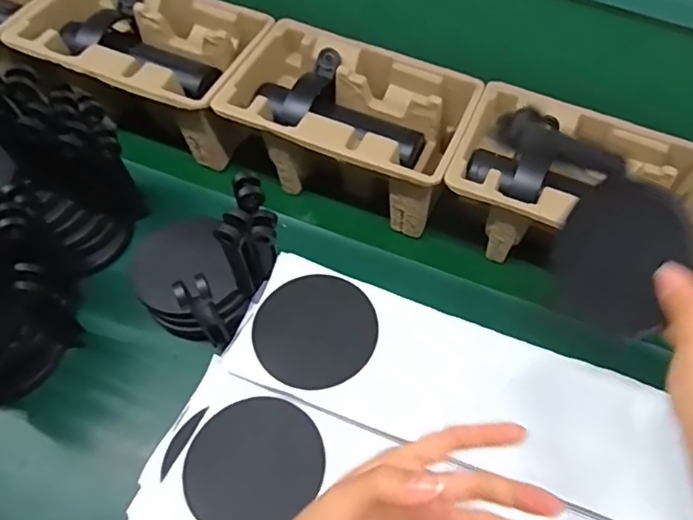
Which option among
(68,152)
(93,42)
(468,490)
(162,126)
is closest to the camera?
(468,490)

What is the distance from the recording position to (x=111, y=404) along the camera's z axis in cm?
52.6

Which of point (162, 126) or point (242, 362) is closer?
point (242, 362)

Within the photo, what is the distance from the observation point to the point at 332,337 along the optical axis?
1.483 feet

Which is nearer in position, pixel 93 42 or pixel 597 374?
pixel 597 374

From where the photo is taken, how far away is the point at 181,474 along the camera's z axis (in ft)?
1.349

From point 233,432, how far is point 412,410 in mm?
131

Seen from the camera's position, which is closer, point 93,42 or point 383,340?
point 383,340

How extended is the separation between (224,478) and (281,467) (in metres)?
0.039

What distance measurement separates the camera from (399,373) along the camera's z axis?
0.439 m

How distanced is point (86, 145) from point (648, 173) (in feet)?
1.613

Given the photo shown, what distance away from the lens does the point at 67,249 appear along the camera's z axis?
1.835ft

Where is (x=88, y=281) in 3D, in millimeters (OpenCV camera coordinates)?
(-236, 21, 564)

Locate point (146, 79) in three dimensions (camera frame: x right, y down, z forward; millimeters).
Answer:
(-186, -170, 572)

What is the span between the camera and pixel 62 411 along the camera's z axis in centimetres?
51.8

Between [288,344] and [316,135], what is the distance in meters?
0.196

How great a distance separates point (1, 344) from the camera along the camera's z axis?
18.97 inches

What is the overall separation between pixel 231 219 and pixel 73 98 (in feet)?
0.647

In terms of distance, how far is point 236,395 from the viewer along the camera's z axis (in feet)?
1.433

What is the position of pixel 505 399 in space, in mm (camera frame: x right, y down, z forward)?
(122, 106, 428)

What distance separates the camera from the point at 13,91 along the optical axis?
1.594 ft

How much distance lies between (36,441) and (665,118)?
1.213 metres

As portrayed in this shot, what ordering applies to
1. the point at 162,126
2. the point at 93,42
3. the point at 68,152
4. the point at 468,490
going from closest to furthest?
1. the point at 468,490
2. the point at 68,152
3. the point at 93,42
4. the point at 162,126
